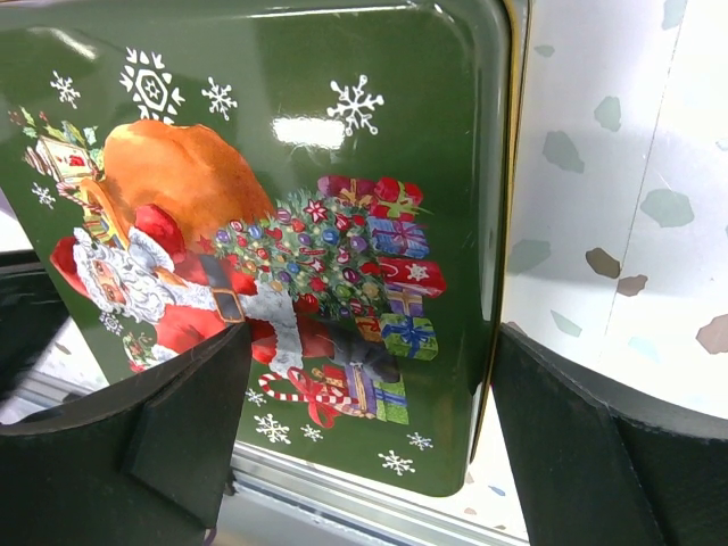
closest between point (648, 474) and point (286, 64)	point (648, 474)
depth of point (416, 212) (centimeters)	9.9
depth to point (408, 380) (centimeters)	13.3
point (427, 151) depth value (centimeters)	9.0
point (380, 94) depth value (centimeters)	8.7
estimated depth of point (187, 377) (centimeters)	9.7
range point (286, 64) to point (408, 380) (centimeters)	9.0
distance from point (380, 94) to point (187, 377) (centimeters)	7.2
